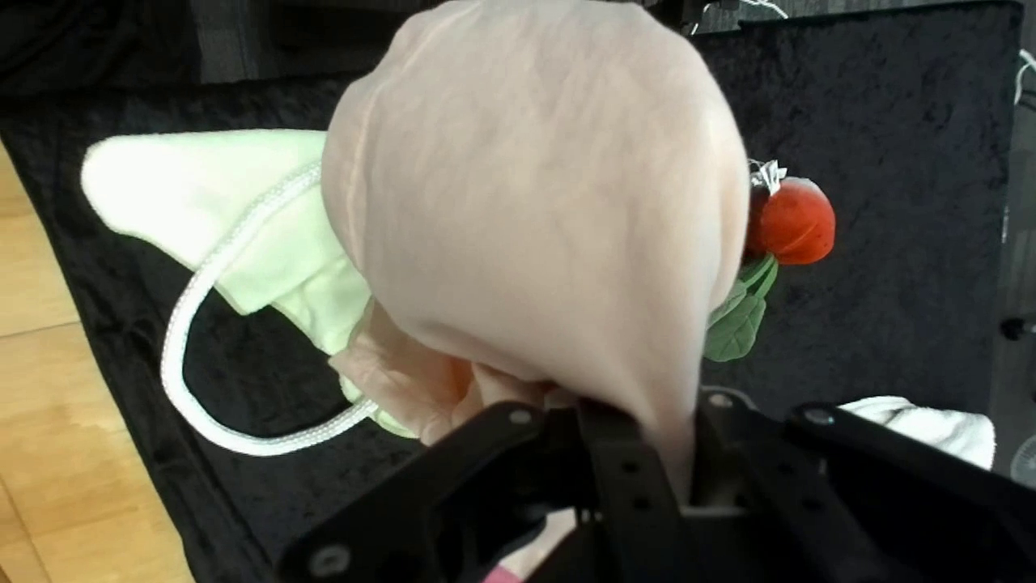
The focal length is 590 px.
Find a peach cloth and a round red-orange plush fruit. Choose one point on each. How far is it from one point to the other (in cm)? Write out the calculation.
Peach cloth: pixel (537, 164), depth ≈ 13.2 cm
Round red-orange plush fruit: pixel (796, 219), depth ≈ 50.8 cm
Difference across the image ≈ 23.5 cm
Depth difference = 50.8 - 13.2 = 37.6 cm
Distance = √(difference across the image² + depth difference²) = √(23.5² + 37.6²) = 44.3 cm
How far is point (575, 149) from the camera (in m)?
0.131
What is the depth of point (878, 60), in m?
0.573
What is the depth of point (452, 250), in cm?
13.8
